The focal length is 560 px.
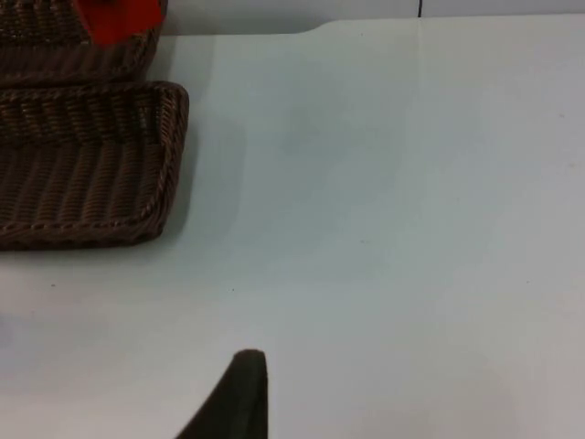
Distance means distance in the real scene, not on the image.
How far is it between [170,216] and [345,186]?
0.169 m

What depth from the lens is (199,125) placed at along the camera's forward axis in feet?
2.005

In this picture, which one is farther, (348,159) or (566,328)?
(348,159)

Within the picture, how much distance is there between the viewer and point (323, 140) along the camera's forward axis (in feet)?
1.906

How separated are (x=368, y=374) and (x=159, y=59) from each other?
0.483 m

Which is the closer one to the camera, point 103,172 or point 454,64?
point 103,172

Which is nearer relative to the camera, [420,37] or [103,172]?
[103,172]

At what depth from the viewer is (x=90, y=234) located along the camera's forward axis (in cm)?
45.5

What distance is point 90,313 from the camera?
18.36 inches

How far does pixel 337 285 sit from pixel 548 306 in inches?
6.48

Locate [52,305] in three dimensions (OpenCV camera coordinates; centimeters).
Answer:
(-20.1, 5.9, 47.4)

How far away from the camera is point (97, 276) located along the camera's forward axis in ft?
1.608

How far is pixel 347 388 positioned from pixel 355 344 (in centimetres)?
3.6

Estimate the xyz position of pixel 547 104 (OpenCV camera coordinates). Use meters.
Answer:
(0.269, -0.138, 0.591)

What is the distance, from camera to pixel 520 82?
61.8 centimetres

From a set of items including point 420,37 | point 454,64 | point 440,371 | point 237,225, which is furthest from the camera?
point 420,37

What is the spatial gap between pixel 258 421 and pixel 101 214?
18.26 inches

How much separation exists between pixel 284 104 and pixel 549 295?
0.339 meters

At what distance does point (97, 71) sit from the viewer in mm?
572

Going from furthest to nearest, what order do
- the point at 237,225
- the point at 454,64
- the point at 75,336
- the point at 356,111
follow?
the point at 454,64
the point at 356,111
the point at 237,225
the point at 75,336

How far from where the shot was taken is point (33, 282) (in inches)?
19.35

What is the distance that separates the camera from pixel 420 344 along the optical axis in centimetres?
42.6

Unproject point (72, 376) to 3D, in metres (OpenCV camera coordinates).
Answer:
(-0.168, 0.108, 0.431)
